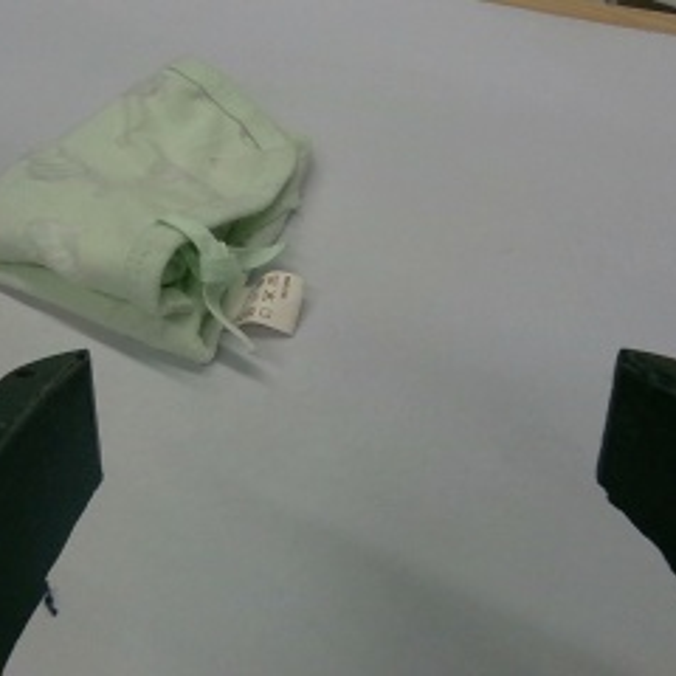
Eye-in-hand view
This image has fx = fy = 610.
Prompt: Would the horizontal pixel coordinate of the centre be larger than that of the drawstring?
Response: yes

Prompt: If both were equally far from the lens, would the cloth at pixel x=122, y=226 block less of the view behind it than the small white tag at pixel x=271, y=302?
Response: no

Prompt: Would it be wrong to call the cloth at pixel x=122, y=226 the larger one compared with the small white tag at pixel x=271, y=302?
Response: no

